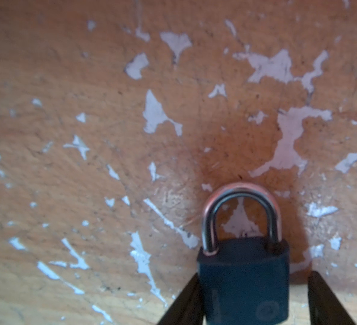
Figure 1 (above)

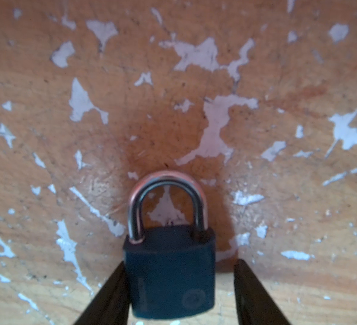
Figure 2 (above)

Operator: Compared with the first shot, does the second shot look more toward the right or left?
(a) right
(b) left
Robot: a
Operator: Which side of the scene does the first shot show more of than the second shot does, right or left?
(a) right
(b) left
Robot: b
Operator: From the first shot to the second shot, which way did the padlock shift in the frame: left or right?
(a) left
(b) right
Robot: a
